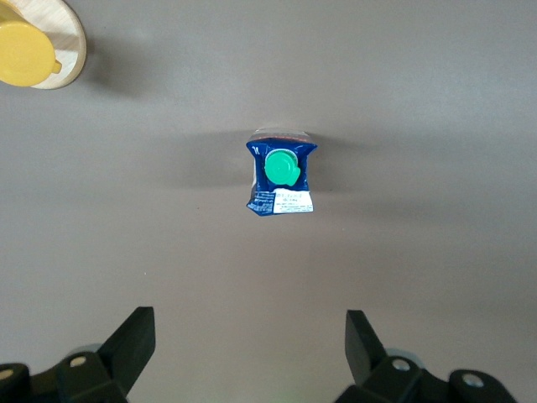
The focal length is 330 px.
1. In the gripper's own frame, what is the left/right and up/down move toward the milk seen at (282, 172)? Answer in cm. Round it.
right: 2, up: 8
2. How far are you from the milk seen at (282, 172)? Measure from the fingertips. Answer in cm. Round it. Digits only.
17
